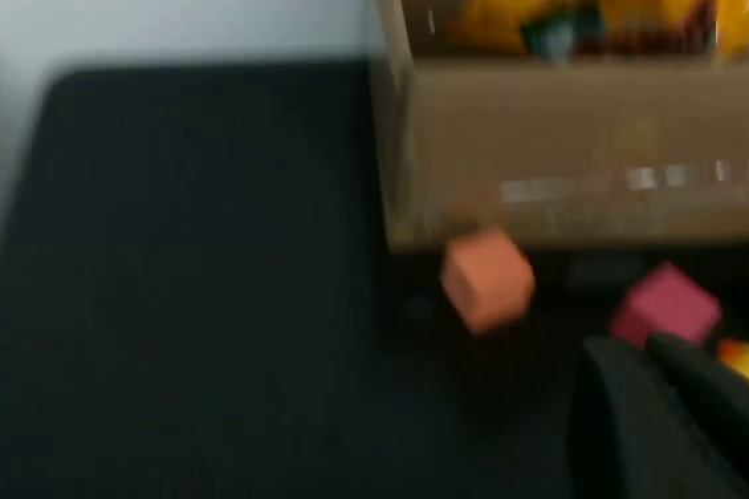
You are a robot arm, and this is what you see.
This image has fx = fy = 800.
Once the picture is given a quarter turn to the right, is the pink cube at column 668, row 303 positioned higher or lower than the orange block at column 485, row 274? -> lower
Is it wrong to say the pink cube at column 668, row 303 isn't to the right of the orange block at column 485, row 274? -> yes
